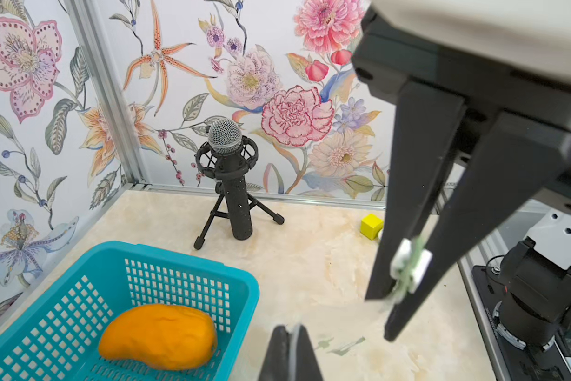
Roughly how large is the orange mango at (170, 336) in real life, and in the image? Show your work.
True span ≈ 15.2 cm
Opposite edges: (104, 331), (218, 341)
Span in the image = √((218 - 104)² + (341 - 331)²) = 114 px
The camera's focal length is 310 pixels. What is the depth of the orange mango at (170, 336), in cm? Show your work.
Depth = focal length · true span / span in the image = 310 · 15.2 / 114 = 41.3 cm
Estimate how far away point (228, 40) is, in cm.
61.2
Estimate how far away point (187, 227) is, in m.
0.629
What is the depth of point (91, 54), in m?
0.637
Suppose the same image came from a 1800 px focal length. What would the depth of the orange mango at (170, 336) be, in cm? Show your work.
Depth = focal length · true span / span in the image = 1800 · 15.2 / 114 = 240.0 cm
